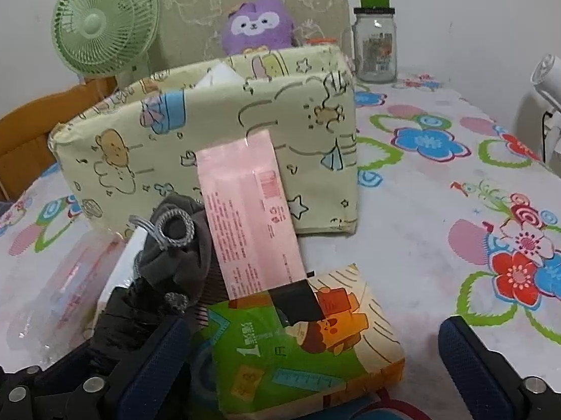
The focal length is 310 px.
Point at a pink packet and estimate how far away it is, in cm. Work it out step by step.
Position in the image: (251, 219)
Endpoints: (210, 225), (287, 205)
Size in pixels = √((287 - 210)² + (225 - 205)²) = 80 px
True size ≈ 3.8 cm
Distance from the camera = focal length × true size / size in pixels = 310 × 3.8 / 80 = 14.7 cm
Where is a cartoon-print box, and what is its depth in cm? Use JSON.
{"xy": [216, 139], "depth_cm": 15.0}
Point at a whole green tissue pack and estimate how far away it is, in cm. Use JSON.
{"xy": [301, 350], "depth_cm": 11.0}
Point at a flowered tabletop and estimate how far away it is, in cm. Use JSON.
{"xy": [493, 209], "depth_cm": 19.7}
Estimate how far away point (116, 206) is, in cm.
17.6
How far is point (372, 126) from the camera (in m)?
0.327
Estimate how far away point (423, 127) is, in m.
0.321
